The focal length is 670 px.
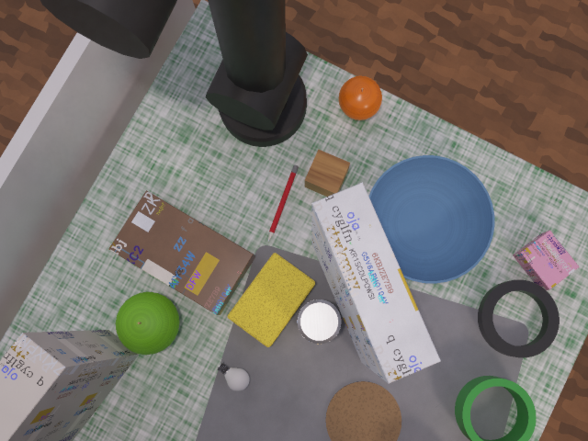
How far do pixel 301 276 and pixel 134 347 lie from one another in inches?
9.37

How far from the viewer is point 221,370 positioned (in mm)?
907

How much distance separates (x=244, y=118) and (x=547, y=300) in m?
0.480

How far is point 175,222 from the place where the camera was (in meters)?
0.919

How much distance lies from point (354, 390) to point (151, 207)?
1.236ft

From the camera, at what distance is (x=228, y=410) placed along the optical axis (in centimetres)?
91.7

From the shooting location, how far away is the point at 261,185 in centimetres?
96.6

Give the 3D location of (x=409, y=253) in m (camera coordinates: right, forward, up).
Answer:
(0.163, 0.939, -0.046)

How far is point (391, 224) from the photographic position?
0.946 metres

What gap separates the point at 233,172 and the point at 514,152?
1.158m

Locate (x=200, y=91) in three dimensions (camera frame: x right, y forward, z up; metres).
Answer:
(-0.138, 0.990, 0.191)

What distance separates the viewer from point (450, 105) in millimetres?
1899

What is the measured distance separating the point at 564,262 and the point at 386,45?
1181 mm

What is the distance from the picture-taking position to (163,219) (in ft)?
3.018

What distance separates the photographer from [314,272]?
0.943m

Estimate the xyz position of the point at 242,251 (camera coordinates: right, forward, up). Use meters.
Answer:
(-0.071, 0.910, -0.042)

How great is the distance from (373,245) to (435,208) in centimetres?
35.7

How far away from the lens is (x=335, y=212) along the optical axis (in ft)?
2.051
